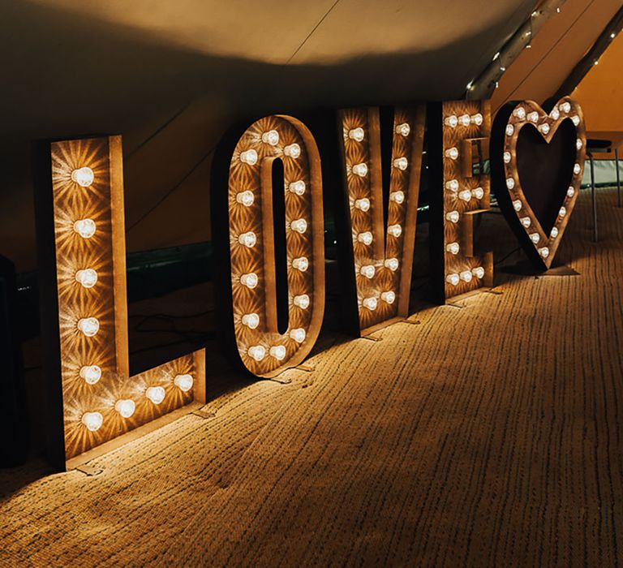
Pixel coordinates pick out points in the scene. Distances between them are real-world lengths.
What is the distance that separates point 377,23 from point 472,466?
1322 mm

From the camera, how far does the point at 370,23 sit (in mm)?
2273

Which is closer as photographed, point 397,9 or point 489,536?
point 489,536

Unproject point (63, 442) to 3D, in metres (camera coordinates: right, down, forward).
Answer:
(-0.50, 0.32, 1.62)

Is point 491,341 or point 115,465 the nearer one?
point 115,465

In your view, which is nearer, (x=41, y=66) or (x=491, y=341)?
(x=41, y=66)

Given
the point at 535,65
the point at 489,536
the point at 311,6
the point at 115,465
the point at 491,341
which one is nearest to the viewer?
the point at 489,536

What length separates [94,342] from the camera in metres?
1.67

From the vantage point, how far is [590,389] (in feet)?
6.50

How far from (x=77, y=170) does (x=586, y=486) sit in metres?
1.16

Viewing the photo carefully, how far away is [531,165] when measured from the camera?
302 centimetres

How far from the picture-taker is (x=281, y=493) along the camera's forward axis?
60.0 inches

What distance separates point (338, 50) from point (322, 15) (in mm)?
252

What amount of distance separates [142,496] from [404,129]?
5.00ft

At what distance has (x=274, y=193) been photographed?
2150 millimetres

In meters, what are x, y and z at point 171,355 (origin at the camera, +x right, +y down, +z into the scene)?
(-0.41, 0.21, 2.34)

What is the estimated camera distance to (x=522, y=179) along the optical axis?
9.78 ft

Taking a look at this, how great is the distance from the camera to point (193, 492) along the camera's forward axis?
60.2 inches

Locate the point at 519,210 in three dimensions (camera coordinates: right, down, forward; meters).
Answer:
(0.76, -0.27, 2.94)

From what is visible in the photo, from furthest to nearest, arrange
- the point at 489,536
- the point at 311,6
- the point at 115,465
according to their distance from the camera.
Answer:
1. the point at 311,6
2. the point at 115,465
3. the point at 489,536

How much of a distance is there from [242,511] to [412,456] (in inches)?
15.6

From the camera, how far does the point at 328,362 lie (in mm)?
2229

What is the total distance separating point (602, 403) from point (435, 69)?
1.59 meters
